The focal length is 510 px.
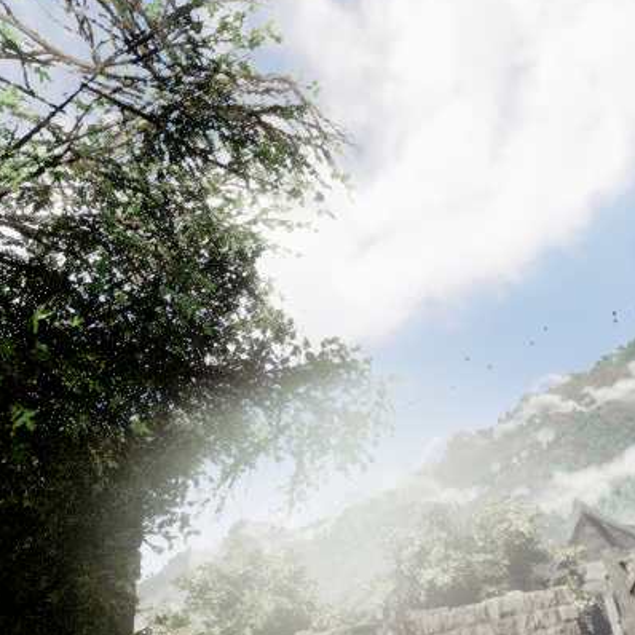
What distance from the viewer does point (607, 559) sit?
33.3ft

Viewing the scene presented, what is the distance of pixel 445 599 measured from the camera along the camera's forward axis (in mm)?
21264

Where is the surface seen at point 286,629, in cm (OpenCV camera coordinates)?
(-102, 1107, 1731)

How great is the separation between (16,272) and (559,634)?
45.4 ft

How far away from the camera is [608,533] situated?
2788 centimetres

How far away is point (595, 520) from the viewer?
27.8 metres

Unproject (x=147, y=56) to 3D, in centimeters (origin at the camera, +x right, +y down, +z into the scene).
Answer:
(-87, -136, 295)

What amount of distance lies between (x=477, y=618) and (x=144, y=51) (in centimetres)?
1206

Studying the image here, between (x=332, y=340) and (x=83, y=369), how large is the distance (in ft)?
7.41

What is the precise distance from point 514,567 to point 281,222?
64.9 ft

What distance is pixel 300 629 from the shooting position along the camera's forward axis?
17.6 meters

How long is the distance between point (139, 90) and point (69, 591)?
353cm

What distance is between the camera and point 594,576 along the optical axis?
21678 mm

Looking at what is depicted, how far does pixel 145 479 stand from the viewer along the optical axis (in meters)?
4.95

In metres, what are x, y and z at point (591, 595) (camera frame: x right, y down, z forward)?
(11.45, 11.65, 19.23)

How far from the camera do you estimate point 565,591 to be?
40.1ft

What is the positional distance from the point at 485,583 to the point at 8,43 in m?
21.6

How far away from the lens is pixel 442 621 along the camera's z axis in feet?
33.5
